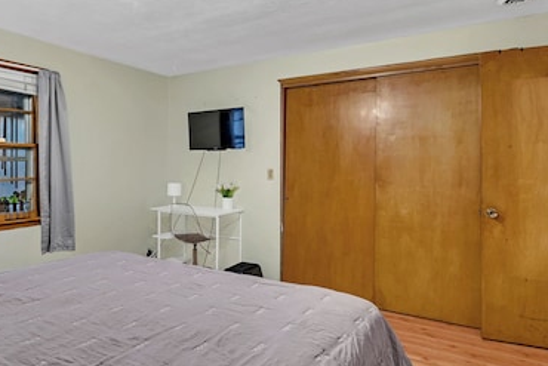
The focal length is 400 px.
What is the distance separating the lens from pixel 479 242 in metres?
3.50

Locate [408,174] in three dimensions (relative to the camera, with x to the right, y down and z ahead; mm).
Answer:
(1129, -88, 3694)

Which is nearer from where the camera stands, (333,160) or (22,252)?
(22,252)

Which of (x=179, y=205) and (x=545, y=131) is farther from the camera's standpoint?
(x=179, y=205)

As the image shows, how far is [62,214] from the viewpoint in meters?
3.46

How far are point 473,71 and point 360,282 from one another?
204cm

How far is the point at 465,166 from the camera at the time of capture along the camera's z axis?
3507 mm

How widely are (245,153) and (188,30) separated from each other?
1543mm

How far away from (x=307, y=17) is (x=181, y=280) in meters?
2.12

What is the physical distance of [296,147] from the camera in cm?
414

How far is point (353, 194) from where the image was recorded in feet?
12.8

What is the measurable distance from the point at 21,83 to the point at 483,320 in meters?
4.18

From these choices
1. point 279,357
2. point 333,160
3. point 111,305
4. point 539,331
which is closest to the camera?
point 279,357

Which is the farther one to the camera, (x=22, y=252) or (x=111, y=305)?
(x=22, y=252)

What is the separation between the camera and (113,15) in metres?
2.78

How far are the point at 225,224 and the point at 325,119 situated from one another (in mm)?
1579

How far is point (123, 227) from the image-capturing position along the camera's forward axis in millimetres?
4196

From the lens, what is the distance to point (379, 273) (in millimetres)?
3836

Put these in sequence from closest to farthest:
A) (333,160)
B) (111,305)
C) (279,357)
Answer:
(279,357), (111,305), (333,160)

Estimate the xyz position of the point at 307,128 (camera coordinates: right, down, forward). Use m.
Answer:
(0.30, -0.56, 4.08)

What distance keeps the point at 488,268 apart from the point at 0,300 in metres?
3.24

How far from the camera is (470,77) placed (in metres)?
3.48

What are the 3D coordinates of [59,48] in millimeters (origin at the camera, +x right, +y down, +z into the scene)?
(-2002, -1259, 3439)
